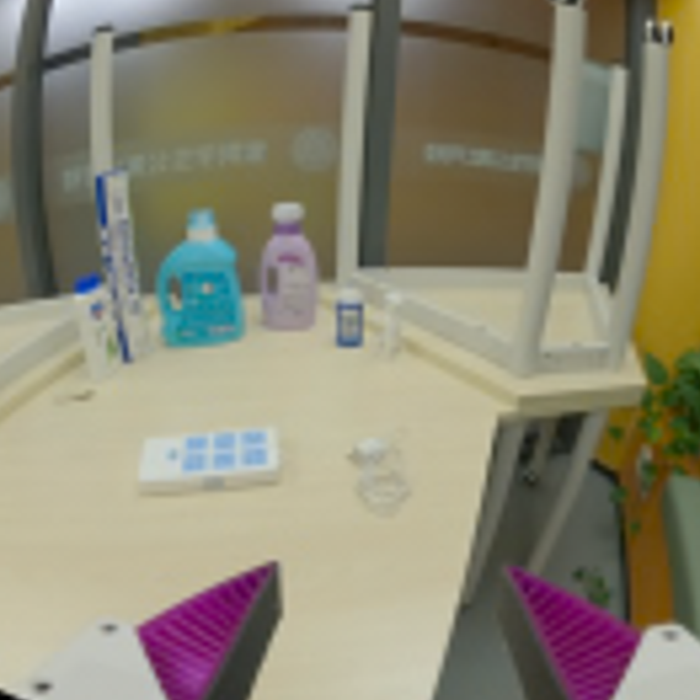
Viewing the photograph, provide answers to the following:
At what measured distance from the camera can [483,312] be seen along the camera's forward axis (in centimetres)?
110.3

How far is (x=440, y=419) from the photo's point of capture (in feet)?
2.464

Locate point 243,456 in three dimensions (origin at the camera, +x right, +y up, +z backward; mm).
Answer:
(-148, -143, -617)

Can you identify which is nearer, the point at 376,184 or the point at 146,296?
the point at 376,184

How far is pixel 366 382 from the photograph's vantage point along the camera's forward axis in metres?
0.846

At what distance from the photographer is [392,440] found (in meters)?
0.694

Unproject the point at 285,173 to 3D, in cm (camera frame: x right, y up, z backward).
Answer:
(-17.9, 47.7, -119.5)

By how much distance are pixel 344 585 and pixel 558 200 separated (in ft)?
2.112

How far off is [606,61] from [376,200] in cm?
91.6

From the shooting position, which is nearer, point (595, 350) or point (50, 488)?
point (50, 488)

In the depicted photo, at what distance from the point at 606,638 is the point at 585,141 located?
5.030ft

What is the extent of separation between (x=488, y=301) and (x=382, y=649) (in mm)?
945

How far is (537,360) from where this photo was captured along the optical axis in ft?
2.651

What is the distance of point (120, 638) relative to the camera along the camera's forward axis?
0.085 metres

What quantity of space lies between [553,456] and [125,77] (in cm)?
202.8

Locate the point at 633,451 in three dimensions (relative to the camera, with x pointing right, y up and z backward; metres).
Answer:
(1.057, -0.364, -1.493)

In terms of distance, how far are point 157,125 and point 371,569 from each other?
1.161 m

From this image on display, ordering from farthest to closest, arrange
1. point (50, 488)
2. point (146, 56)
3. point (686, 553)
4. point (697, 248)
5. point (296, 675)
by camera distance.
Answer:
point (697, 248)
point (146, 56)
point (686, 553)
point (50, 488)
point (296, 675)

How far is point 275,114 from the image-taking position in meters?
1.111

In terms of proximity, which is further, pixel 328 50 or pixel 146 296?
pixel 146 296

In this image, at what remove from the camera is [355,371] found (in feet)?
2.898

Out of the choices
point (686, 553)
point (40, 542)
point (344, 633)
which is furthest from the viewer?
point (686, 553)

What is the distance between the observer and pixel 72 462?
2.058 ft
